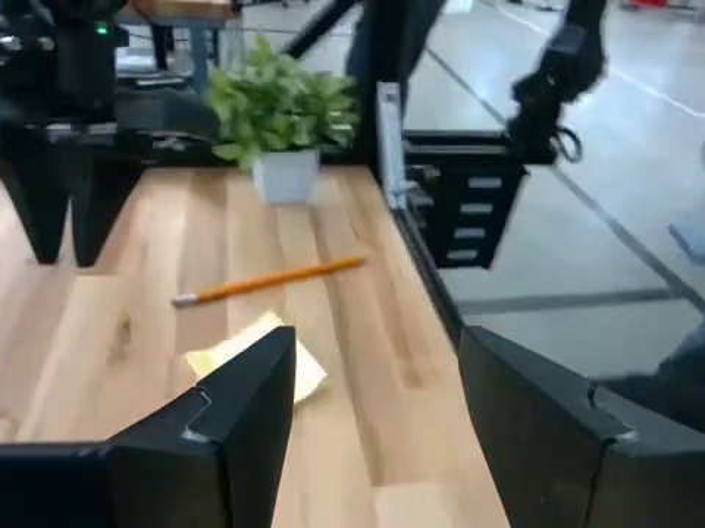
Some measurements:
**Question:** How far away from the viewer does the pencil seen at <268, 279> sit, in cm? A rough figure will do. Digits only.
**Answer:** 44

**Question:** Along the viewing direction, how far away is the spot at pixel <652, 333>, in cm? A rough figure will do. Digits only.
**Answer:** 167

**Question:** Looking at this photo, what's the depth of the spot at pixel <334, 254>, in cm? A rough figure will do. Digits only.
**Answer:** 48

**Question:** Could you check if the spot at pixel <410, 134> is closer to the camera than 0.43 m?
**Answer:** no

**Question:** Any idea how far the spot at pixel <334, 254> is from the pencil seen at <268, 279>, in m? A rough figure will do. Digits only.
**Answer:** 0.08

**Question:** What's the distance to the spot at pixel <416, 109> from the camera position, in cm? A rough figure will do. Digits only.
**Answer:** 294

